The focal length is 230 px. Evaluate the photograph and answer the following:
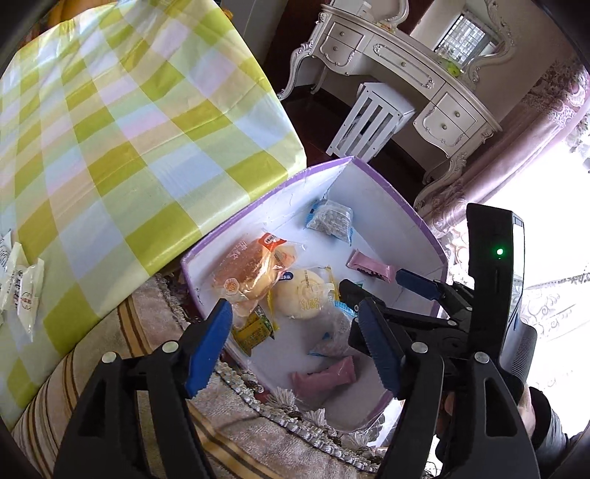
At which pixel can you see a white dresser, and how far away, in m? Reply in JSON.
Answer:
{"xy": [406, 74], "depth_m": 0.812}

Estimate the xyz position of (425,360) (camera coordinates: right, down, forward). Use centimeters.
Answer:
(4.5, 4.0, 6.2)

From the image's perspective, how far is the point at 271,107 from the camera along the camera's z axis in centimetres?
23.1

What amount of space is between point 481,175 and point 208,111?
1.123 metres

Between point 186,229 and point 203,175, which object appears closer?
point 186,229

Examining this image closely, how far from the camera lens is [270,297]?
290 mm

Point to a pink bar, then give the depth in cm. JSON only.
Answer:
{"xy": [324, 378], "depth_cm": 25.8}

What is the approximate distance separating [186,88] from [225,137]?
11.0 cm

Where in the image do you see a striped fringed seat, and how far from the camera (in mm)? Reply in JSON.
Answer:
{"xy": [111, 338], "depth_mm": 105}

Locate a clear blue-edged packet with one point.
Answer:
(333, 333)

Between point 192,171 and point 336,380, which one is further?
point 336,380

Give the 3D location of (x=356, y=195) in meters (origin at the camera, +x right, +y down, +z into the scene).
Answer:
(0.104, -0.086, 0.377)

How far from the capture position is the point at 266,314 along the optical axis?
0.284 m

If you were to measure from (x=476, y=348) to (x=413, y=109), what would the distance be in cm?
125.1

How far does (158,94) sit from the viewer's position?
0.704ft

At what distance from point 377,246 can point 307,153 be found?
0.959 metres

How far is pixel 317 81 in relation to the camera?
1469 mm

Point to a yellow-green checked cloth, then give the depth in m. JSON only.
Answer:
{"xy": [111, 147], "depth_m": 0.168}

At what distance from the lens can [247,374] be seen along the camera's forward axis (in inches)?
5.47

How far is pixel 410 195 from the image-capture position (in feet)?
4.556

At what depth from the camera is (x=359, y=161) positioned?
0.330 meters

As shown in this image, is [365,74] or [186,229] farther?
[365,74]
